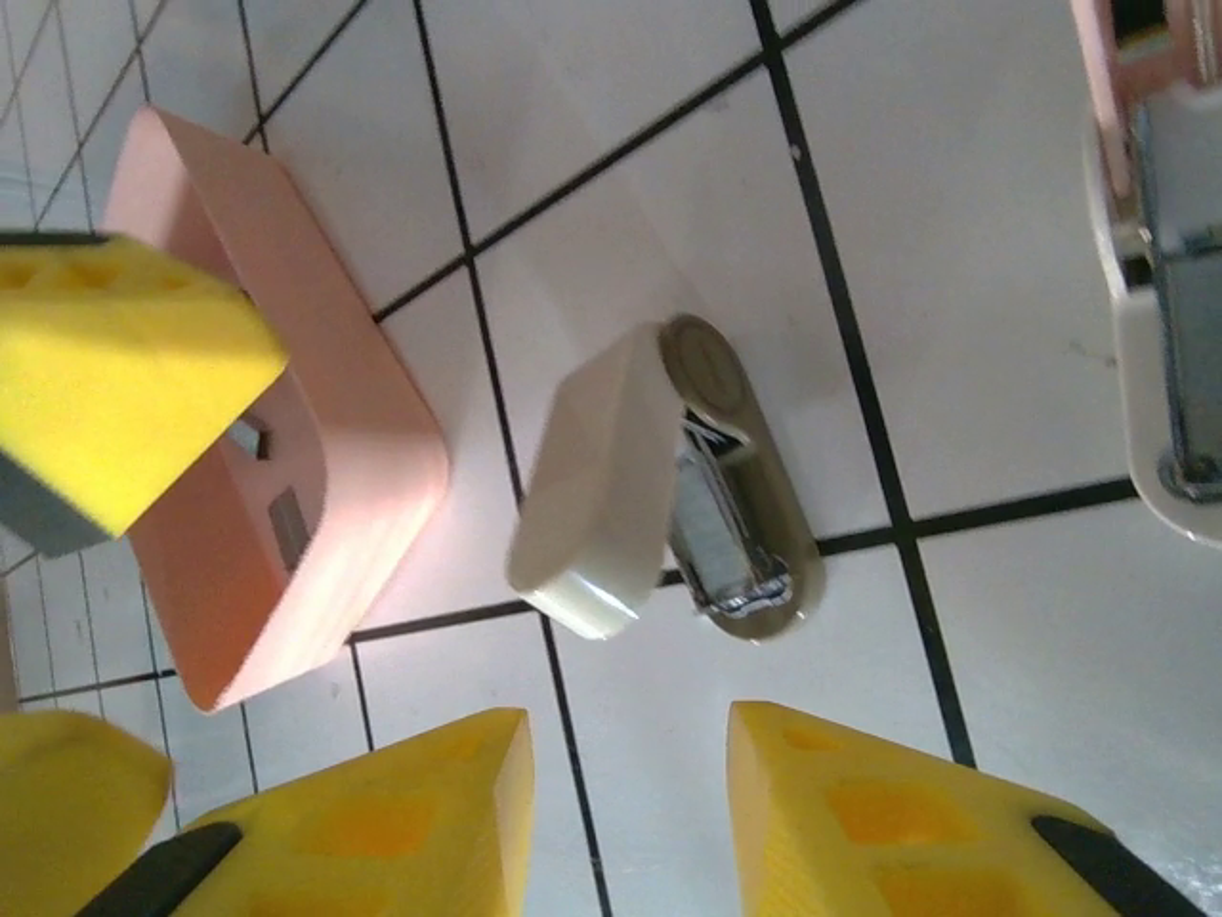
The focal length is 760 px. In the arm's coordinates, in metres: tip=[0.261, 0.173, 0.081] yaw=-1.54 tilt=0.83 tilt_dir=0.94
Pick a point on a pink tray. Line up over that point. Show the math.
Pink tray: pixel (358, 449)
Spot straight below the gripper: (864, 638)
Gap right in the image ≈ -0.117 m
Gap up in the image ≈ 0.042 m
Image right, in the arm's axes = (cos(yaw), sin(yaw)) = (cos(-1.54), sin(-1.54)) = (0.031, -1.000)
Image up, in the arm's axes = (-sin(yaw), cos(yaw)) = (1.000, 0.031)
Move = gap right × image right + gap up × image up = -0.117 × (0.031, -1.000) + 0.042 × (1.000, 0.031) = (0.038, 0.118) m
Target = tip + move = (0.261, 0.173) + (0.038, 0.118) = (0.299, 0.291) m
Distance to move = √(0.038² + 0.118²) = 0.124 m
Lined up before the move (within 0.02 m)? 0.124 ≥ 0.02, so no
